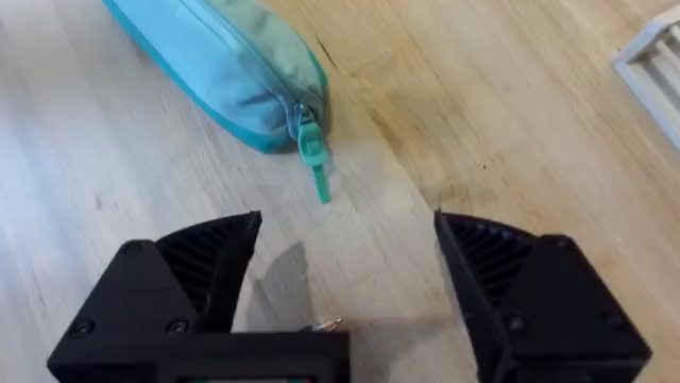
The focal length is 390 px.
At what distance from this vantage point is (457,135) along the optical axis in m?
0.291

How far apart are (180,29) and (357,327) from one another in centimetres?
22.3

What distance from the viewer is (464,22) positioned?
0.314 m

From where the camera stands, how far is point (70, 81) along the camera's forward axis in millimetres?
323

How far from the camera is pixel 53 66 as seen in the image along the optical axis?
328 mm

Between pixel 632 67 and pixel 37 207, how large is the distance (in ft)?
1.504

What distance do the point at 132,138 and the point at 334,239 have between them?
17.9 centimetres

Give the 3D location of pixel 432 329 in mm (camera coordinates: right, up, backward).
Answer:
(59, -96, -259)

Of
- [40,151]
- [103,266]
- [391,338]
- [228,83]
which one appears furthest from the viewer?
[40,151]

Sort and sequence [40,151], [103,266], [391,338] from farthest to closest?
[40,151] > [103,266] > [391,338]

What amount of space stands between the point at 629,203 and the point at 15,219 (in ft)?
1.479

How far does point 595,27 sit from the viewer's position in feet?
1.005

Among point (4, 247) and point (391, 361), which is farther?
point (4, 247)

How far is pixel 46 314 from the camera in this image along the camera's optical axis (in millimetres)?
277

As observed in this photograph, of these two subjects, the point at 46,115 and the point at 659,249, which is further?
the point at 46,115

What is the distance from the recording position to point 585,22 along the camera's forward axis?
30.8cm

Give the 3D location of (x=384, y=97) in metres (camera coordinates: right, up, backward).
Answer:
(0.031, 0.069, -0.302)

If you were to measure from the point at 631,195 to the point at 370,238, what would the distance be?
0.186 meters

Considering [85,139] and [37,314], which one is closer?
[37,314]

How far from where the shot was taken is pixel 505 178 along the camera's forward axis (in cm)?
28.1

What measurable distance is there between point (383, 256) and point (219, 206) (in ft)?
0.412

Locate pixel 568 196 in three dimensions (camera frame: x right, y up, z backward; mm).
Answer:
(159, -7, -275)

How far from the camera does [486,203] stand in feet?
0.910
